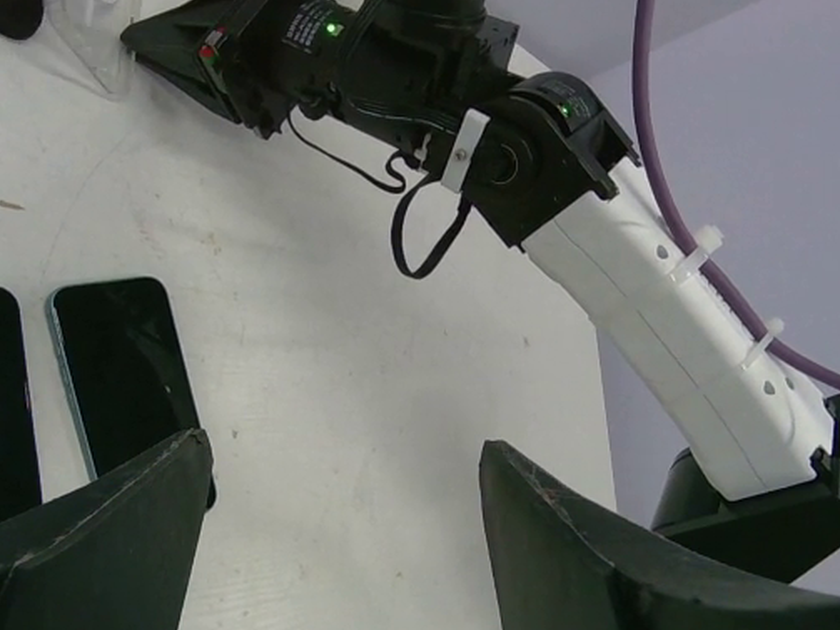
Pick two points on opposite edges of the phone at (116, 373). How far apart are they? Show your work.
Actual size ≈ 7.1 cm
Opposite edges: (66, 386), (183, 357)
Size in the image = √((183 − 66)² + (386 − 357)²) = 121 px
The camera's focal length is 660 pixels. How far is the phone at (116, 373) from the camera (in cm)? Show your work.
Distance = focal length × actual size / size in the image = 660 × 7.1 / 121 = 38.7 cm
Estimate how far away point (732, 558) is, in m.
0.348
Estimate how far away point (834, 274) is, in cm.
72.1
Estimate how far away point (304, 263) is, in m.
0.499
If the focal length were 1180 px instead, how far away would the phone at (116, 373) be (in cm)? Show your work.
Distance = focal length × actual size / size in the image = 1180 × 7.1 / 121 = 69.2 cm
